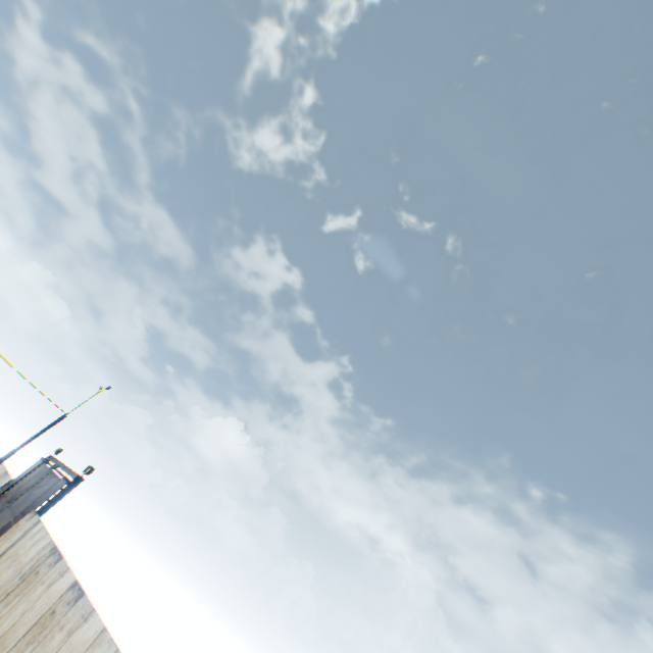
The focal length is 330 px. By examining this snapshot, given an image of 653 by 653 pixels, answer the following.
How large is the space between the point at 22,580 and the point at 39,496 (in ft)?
31.6

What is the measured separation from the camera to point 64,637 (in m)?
9.97

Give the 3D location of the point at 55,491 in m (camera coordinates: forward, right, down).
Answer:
(20.36, -16.89, 10.28)

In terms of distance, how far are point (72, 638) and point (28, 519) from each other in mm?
12806

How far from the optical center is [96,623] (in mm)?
9836

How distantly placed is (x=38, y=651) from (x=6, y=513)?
54.7 feet

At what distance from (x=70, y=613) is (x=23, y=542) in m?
9.03

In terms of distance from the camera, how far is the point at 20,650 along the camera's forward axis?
10.4 metres

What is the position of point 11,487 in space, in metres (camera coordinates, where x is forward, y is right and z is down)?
(26.11, -25.17, 12.85)

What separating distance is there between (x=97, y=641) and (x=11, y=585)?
8229mm

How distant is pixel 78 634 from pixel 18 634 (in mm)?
3328

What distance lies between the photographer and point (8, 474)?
92.3 feet

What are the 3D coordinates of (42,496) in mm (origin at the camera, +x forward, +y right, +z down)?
(20672, -17991, 10756)

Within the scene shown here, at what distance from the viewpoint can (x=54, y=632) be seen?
33.9 feet

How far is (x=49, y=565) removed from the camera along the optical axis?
44.6 feet

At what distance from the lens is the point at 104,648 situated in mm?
8977

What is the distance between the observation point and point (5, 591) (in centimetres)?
1352

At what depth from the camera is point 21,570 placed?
1426cm
